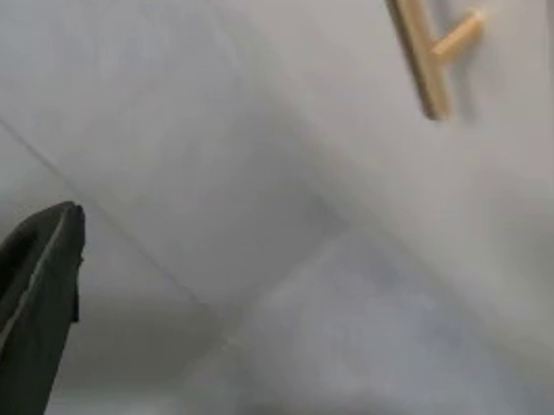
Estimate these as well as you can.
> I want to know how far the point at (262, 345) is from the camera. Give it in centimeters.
I'd estimate 91.7 centimeters.
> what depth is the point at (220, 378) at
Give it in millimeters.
The point at (220, 378) sits about 924 millimeters away.
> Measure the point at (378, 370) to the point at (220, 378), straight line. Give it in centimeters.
I'd say 23.1 centimeters.
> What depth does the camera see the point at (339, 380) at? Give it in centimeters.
Its depth is about 83.4 centimeters.
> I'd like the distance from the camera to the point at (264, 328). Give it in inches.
36.2 inches.
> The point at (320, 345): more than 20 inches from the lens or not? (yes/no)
Yes
